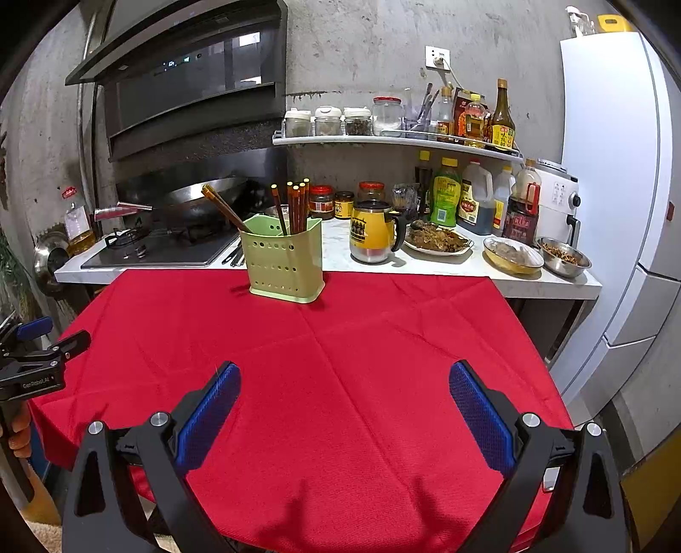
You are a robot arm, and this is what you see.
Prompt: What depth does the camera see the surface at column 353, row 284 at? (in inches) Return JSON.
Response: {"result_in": 20.6}

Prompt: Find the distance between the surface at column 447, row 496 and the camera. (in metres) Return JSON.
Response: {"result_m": 0.189}

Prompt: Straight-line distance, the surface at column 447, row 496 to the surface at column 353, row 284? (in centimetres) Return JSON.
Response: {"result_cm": 41.1}

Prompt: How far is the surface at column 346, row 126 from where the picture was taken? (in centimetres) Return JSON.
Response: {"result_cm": 68.8}

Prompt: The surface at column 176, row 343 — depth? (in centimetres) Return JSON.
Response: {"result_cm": 37.0}

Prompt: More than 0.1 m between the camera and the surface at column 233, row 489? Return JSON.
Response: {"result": true}

